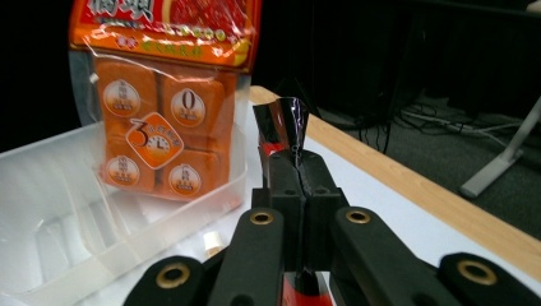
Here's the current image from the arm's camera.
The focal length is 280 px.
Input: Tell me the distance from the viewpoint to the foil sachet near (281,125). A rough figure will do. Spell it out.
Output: One hundred twenty-five millimetres
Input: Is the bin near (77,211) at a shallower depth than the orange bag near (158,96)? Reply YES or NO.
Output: NO
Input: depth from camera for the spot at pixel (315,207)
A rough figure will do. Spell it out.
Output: Seventy-eight millimetres
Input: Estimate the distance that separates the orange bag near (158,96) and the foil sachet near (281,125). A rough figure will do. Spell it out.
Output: One hundred ninety-four millimetres
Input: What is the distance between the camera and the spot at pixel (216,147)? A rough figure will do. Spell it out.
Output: Two hundred ninety-six millimetres
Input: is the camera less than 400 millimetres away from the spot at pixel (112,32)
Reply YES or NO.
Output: YES
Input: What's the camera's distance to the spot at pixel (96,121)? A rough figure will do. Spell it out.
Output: Two hundred ninety-nine millimetres
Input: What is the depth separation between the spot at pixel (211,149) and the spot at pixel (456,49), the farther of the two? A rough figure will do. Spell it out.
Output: One thousand four hundred twenty-two millimetres
